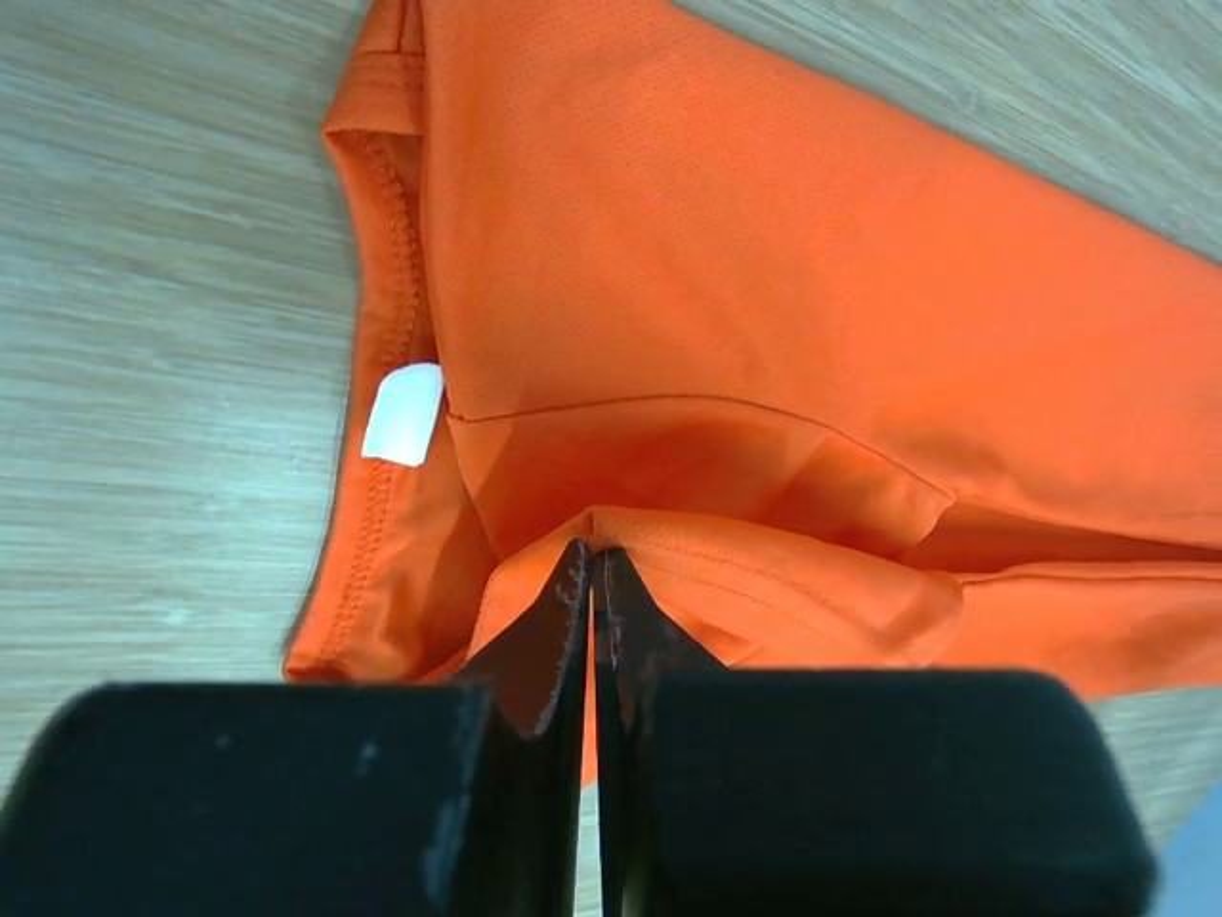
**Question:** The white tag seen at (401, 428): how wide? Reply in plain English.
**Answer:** It measures about 1.5 cm.

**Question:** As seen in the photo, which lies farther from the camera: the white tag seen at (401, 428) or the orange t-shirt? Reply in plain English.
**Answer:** Probably the orange t-shirt.

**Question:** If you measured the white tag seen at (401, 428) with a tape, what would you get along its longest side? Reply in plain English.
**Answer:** Looks like 2.5 cm.

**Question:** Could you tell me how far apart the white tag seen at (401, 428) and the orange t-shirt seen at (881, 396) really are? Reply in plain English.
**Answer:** Looks like 15.6 cm.

